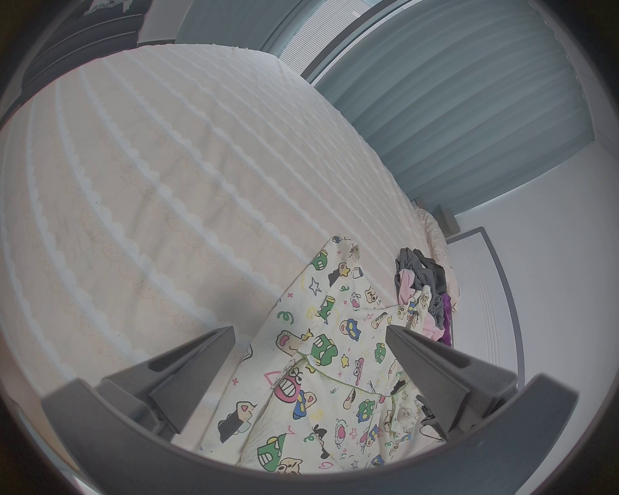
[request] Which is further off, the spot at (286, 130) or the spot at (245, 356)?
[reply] Farther: the spot at (286, 130)
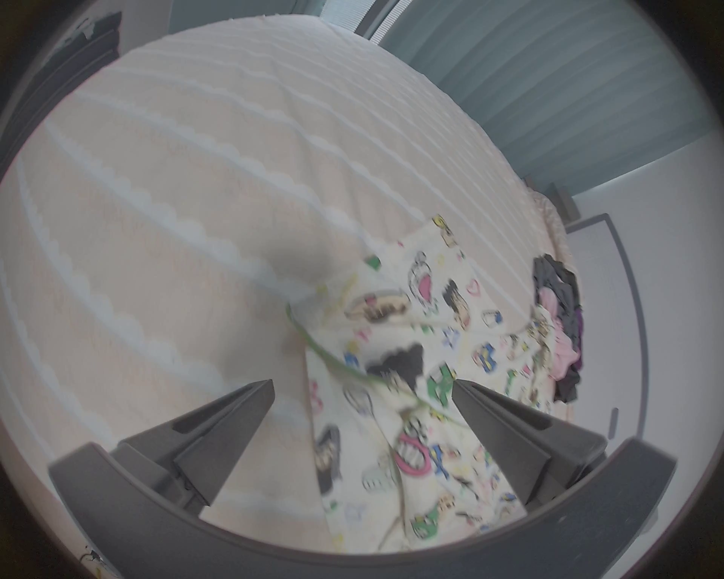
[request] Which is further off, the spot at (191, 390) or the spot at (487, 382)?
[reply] Farther: the spot at (487, 382)
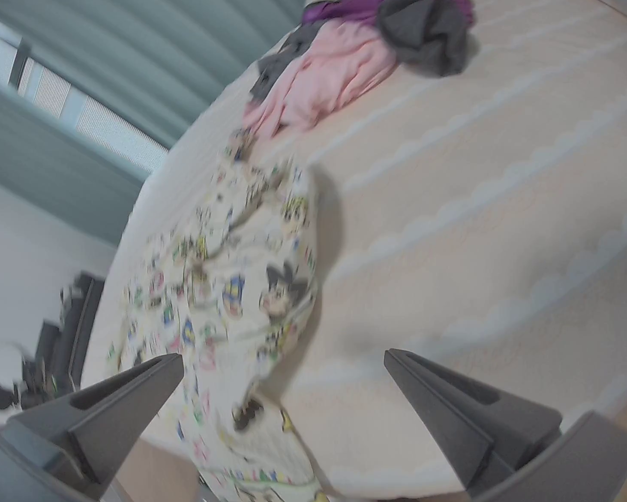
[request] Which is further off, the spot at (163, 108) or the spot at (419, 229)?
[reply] Farther: the spot at (163, 108)
